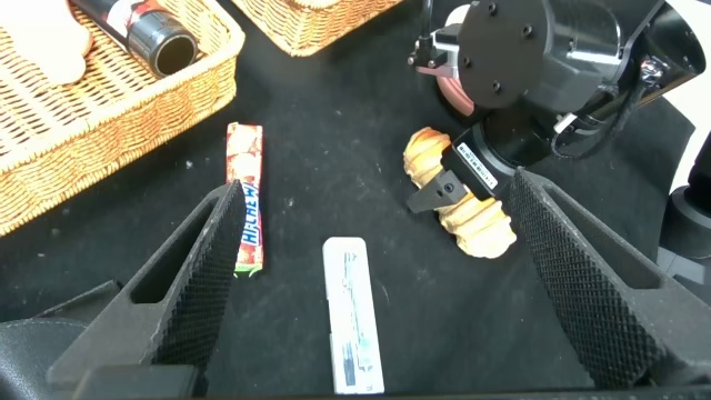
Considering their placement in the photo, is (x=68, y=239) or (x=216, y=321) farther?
(x=68, y=239)

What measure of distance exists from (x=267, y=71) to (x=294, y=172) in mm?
118

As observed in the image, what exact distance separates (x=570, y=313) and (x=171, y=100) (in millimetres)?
278

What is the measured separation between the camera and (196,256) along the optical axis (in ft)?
0.279

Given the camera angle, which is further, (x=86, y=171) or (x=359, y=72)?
(x=359, y=72)

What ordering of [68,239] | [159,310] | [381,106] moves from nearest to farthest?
1. [159,310]
2. [68,239]
3. [381,106]

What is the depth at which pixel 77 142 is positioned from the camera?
226 mm

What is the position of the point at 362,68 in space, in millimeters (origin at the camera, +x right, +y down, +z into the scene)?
(16, -150, 414)

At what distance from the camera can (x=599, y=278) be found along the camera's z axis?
0.267 feet

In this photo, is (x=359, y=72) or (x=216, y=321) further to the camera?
(x=359, y=72)

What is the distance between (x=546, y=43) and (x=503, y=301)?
0.249 m

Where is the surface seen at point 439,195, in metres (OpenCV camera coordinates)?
(0.072, -0.003, 0.287)

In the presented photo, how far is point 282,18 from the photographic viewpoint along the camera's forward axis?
358 millimetres

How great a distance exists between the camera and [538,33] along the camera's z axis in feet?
0.579

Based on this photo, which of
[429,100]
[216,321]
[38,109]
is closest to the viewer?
[216,321]

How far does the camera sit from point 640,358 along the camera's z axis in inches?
2.78

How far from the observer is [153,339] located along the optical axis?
0.067 meters

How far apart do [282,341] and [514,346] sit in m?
0.213

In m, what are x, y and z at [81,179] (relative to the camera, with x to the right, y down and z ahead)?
(-0.192, -0.014, 0.256)

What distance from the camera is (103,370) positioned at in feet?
0.198

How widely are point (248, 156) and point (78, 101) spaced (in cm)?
13.9

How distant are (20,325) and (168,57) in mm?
208

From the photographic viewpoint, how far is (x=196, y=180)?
29.5cm
